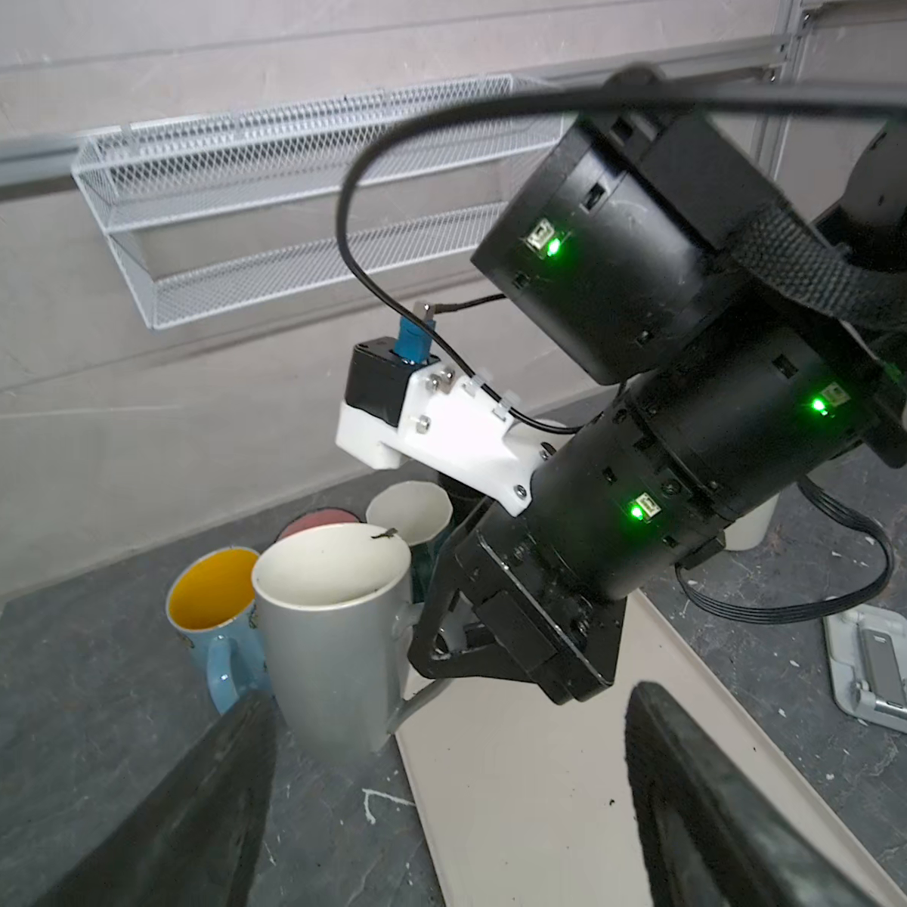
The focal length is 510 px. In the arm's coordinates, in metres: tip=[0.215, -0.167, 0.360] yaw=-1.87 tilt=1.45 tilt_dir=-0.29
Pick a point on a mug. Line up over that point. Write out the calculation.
Mug: at (332, 577)
Spot straight below the gripper: below the picture
Gap right in the picture ≈ -0.079 m
Gap up in the picture ≈ 0.155 m
Picture right, in the arm's axes = (cos(yaw), sin(yaw)) = (cos(-1.87), sin(-1.87)) = (-0.295, -0.956)
Picture up, in the arm's axes = (-sin(yaw), cos(yaw)) = (0.956, -0.295)
Move = gap right × picture right + gap up × picture up = -0.079 × (-0.295, -0.956) + 0.155 × (0.956, -0.295) = (0.171, 0.030) m
Goal = tip + move = (0.215, -0.167) + (0.171, 0.030) = (0.386, -0.137) m
Length of the move = √(0.171² + 0.030²) = 0.174 m
Lined up before the move (within 0.02 m)? 0.174 ≥ 0.02, so no
